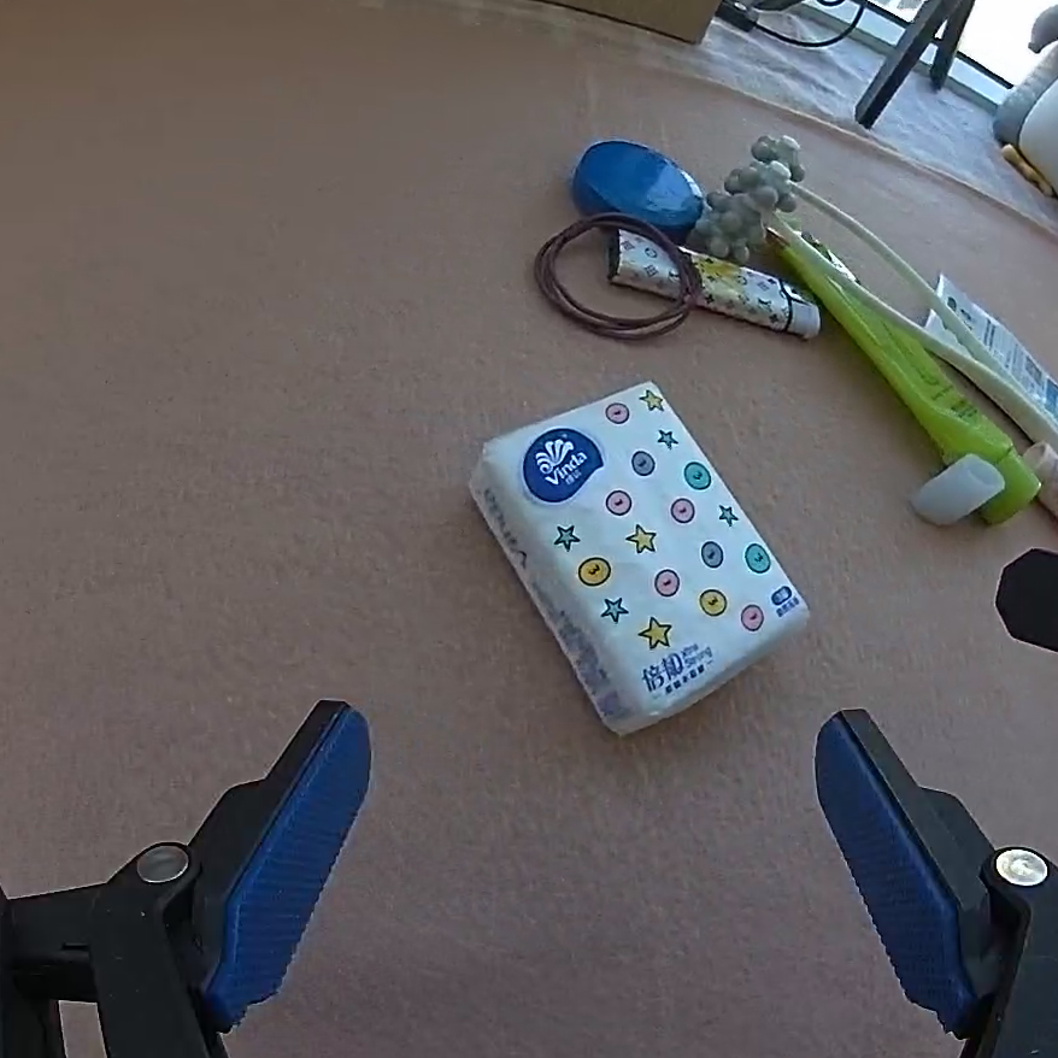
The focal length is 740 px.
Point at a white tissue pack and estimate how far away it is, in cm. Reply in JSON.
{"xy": [639, 553], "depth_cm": 16.7}
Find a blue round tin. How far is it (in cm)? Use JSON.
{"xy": [635, 182], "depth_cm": 25.7}
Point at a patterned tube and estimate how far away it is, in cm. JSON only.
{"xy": [717, 282], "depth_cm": 24.9}
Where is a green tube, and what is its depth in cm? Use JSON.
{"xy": [922, 391], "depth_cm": 25.6}
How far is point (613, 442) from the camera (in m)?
0.180
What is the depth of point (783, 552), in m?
0.220
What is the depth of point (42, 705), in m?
0.130
